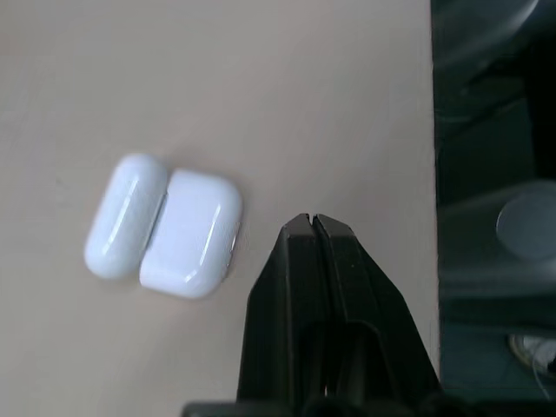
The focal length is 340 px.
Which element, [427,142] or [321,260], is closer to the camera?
[321,260]

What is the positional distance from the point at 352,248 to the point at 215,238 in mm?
74

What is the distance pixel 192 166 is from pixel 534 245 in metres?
0.242

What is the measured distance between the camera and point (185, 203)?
0.138m

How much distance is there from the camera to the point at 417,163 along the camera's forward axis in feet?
0.481

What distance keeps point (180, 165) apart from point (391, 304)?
0.370 feet

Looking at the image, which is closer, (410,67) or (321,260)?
(321,260)

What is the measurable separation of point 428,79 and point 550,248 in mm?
165

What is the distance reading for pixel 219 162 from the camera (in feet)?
0.489

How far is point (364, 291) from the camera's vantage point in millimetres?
64

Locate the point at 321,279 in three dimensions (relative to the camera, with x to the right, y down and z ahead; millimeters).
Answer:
(9, 14, 67)

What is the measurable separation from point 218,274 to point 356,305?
0.080 metres

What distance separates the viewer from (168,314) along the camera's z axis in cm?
12.8

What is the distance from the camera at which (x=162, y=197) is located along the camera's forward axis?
13.9 centimetres

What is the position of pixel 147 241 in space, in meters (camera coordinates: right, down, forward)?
(-0.052, 0.013, 0.135)

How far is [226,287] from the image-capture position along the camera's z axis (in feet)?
0.427

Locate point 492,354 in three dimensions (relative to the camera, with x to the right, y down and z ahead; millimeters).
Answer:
(488, 331, 765)

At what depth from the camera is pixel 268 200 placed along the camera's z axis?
14.2cm

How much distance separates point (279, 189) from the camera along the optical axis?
14.4cm

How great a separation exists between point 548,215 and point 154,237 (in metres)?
0.262
